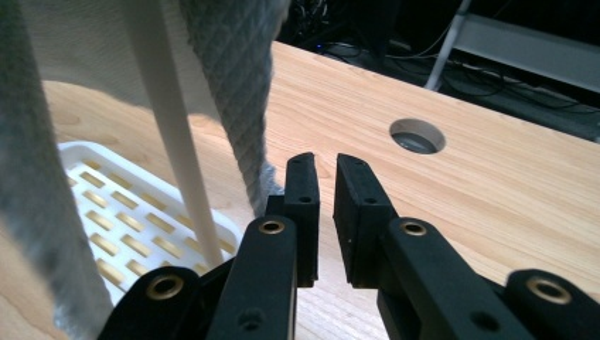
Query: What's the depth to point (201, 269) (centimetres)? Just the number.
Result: 16.5
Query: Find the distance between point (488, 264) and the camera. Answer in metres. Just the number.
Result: 0.191
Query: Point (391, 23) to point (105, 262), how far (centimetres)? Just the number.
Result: 141.1
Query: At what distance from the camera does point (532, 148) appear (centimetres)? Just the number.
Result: 27.2
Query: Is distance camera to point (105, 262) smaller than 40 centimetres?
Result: Yes
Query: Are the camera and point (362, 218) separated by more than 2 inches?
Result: Yes
